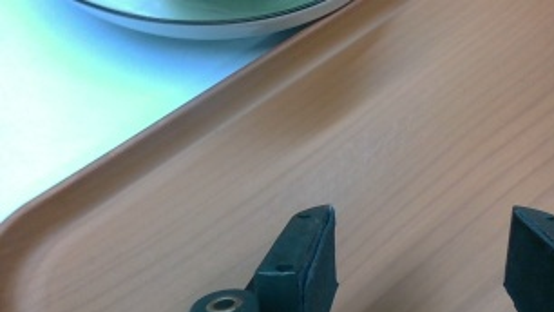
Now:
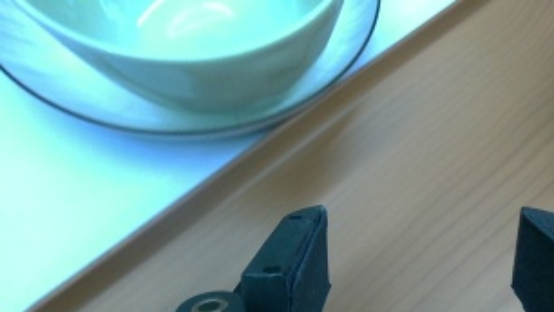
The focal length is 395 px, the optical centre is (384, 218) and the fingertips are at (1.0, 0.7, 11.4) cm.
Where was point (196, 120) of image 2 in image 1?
[205, 7]
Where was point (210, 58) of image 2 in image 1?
out of view
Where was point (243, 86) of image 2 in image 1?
out of view
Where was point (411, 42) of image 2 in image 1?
out of view
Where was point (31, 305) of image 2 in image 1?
[21, 207]
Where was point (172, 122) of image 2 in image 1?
[178, 7]
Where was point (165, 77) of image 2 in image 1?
out of view
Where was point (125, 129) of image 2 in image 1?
[122, 14]
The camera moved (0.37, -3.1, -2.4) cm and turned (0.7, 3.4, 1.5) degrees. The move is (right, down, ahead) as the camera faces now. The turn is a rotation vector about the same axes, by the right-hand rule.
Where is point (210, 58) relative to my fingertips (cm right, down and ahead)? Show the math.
In image 1: out of view, so can't triangulate
Depth: about 12.9 cm
Right of the camera = (x - centre x) * depth / focal length = (210 - 384) * 12.9 / 395 = -5.7 cm
Down from the camera = (y - centre y) * depth / focal length = (58 - 218) * 12.9 / 395 = -5.2 cm
Offset = (right, down, depth) - fingertips = (-5.7, -5.2, 12.9) - (1.0, 0.7, 11.4) = (-6.7, -5.9, 1.5) cm
Between the fingers? no
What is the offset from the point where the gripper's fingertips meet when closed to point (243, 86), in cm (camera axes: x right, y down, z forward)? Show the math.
In image 1: out of view, so can't triangulate
Depth: about 15.2 cm
Right of the camera = (x - centre x) * depth / focal length = (243 - 384) * 15.2 / 395 = -5.4 cm
Down from the camera = (y - centre y) * depth / focal length = (86 - 218) * 15.2 / 395 = -5.1 cm
Offset = (right, down, depth) - fingertips = (-5.4, -5.1, 15.2) - (1.0, 0.7, 11.4) = (-6.4, -5.8, 3.8) cm
Between the fingers? no
